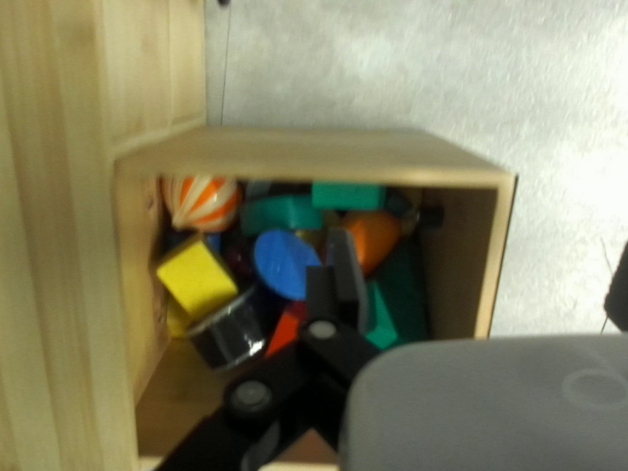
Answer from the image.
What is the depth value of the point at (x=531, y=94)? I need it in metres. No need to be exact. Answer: It's 0.32 metres away.
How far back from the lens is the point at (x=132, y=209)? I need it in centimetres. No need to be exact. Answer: 24 centimetres or so.
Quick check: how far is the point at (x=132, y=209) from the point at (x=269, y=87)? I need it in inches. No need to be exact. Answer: Close to 5 inches.
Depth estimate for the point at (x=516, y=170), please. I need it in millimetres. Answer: I'd estimate 339 millimetres.
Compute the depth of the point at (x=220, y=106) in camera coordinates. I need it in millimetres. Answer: Roughly 330 millimetres from the viewpoint.
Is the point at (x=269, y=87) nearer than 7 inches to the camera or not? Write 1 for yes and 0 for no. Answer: 0
